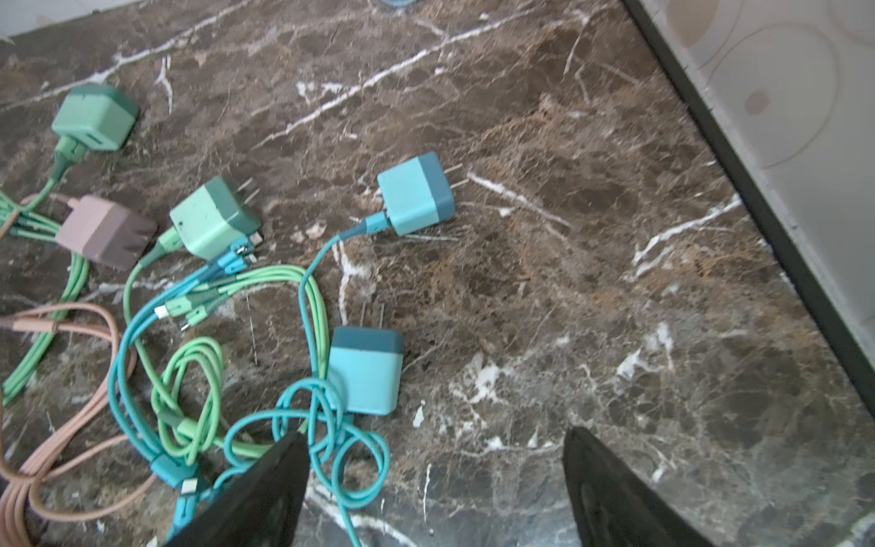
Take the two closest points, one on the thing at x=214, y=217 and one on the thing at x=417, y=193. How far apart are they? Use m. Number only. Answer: 0.088
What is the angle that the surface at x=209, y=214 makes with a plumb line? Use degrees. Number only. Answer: 87
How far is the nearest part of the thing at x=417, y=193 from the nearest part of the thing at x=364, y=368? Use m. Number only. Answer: 0.062
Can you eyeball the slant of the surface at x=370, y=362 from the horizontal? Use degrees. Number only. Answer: 4
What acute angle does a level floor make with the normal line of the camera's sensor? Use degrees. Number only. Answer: 73
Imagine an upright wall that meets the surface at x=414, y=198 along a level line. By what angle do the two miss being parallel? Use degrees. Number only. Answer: 85
